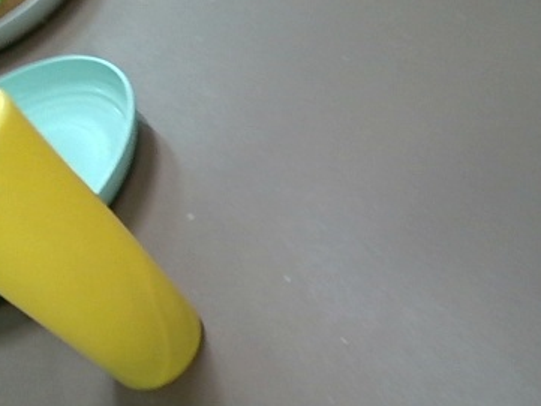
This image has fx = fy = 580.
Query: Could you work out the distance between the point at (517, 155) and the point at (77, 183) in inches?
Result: 7.5 inches
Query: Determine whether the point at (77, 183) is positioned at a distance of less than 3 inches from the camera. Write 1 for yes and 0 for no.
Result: 0
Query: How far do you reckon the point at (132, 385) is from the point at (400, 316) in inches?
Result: 4.7 inches
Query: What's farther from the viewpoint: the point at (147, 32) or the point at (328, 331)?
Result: the point at (147, 32)
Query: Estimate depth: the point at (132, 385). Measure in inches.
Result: 9.8 inches
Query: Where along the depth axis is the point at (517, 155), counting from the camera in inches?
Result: 10.4 inches
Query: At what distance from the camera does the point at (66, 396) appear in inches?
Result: 10.5 inches
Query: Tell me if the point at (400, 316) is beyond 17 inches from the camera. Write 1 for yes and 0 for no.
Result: 0
